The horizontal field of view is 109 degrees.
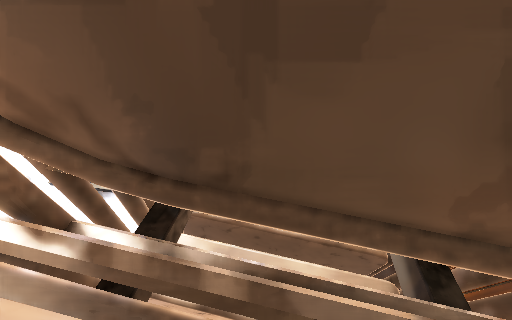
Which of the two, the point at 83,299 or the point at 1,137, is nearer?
the point at 83,299

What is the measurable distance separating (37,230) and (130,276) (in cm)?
6.5

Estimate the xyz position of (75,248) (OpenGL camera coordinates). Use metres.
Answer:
(-0.099, -0.049, -0.101)

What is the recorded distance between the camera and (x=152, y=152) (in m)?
0.07

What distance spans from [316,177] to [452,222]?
0.175 feet

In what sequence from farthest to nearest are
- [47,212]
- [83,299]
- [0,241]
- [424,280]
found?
[424,280], [47,212], [0,241], [83,299]

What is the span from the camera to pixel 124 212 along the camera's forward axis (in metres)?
1.05

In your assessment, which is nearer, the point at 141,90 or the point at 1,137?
the point at 141,90

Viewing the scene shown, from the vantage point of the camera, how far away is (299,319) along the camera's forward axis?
0.290ft

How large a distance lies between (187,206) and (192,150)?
1.16 inches

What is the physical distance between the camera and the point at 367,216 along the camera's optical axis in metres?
0.07

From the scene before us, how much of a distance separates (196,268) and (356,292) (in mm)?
114

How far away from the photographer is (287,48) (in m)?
0.04

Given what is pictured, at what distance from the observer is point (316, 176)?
65 mm

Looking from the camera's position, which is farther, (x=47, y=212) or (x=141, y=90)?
(x=47, y=212)

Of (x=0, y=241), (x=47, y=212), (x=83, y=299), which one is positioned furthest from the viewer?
(x=47, y=212)

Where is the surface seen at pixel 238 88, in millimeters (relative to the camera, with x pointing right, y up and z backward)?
(-5, 19, -49)

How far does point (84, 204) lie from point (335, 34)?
9.57 inches

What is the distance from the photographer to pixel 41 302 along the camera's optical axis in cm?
4.7

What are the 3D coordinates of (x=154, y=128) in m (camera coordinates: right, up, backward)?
(-0.035, 0.011, -0.064)

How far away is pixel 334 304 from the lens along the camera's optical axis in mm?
92

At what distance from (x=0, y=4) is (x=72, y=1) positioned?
22 millimetres

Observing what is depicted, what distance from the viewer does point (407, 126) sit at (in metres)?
0.05
